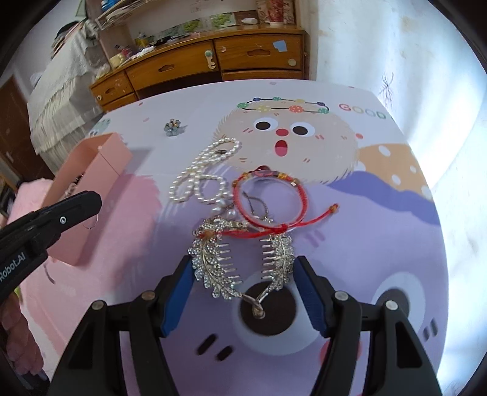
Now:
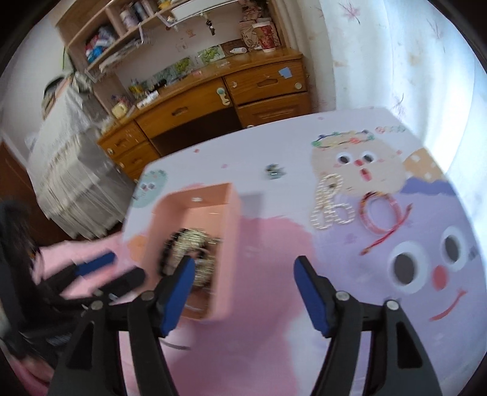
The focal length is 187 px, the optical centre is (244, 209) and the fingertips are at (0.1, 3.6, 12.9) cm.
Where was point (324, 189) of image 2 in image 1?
[207, 153]
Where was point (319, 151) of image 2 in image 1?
[238, 113]
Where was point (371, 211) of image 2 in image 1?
[255, 194]
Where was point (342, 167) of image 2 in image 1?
[252, 132]
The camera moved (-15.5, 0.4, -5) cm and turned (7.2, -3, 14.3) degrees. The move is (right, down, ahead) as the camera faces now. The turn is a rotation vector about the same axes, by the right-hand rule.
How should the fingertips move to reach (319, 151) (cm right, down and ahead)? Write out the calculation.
In image 1: (238, 113)
Lens distortion: too large to triangulate
Depth ≈ 29.5 cm
Right of the camera ≈ 12.9 cm
Down from the camera ≈ -10.2 cm
Offset = (right, down, depth) - fingertips = (12.9, -10.2, 29.5) - (0.1, 3.6, 12.9) = (12.8, -13.8, 16.6) cm
Would closing now pinch that exact spot? no
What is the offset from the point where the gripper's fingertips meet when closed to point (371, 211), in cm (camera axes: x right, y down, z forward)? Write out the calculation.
In image 1: (255, 194)
Lens distortion: too large to triangulate
Depth ≈ 21.0 cm
Right of the camera ≈ 17.1 cm
Down from the camera ≈ 0.2 cm
Offset = (right, down, depth) - fingertips = (17.1, 0.2, 21.0) - (0.1, 3.6, 12.9) = (17.0, -3.4, 8.1) cm
Would closing now pinch that exact spot? no
